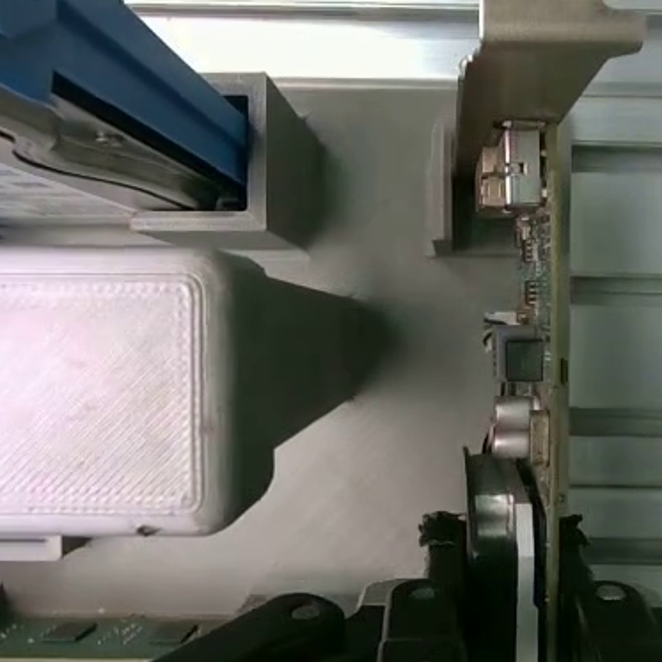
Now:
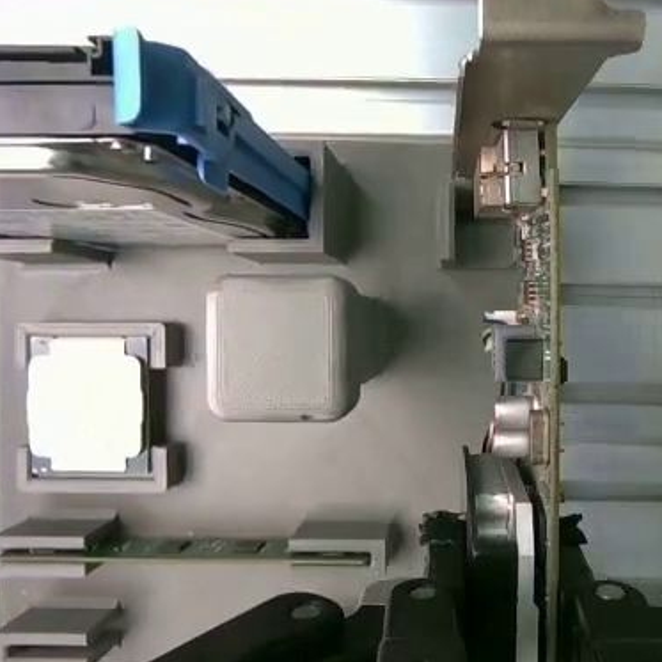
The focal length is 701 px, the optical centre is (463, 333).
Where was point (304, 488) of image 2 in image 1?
[251, 551]
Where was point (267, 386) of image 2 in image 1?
[66, 468]
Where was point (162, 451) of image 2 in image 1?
hidden
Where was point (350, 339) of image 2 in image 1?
[244, 372]
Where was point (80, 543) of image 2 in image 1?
out of view
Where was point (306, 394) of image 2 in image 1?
[146, 487]
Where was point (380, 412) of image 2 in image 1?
[353, 449]
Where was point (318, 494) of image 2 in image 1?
[270, 558]
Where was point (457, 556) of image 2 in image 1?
on the gripper
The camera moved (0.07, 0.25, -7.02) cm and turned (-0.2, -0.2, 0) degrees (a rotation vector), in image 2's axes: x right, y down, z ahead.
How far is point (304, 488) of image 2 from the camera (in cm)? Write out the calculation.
Match in image 1: (251, 551)
Lens distortion: small
Without the rotation = (251, 551) rotated by (0.2, 0.2, 0) degrees = (254, 548)
Parallax in y = 548 - 488 = 60 px
Pixels from centre = 548 - 333 = 215 px
Depth = (focal length · move down - pixels from centre · move ahead) / parallax = (701 · 0.25 - 215 · (-7.02)) / 60 = (175.25 - (-1509.3)) / 60 = 1684.55 / 60 = 28.1 cm
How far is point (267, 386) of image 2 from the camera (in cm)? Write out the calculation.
Match in image 1: (66, 468)
Lens distortion: small
Without the rotation = (66, 468) rotated by (0.2, 0.2, 0) degrees = (69, 465)
Parallax in x = 69 - 267 = -198 px
Pixels from centre = 69 - 463 = -394 px
Depth = (focal length · move right - pixels from centre · move ahead) / parallax = (701 · 0.07 - (-394) · (-7.02)) / (-198) = (49.07 - 2765.88) / (-198) = -2716.81 / (-198) = 13.7 cm
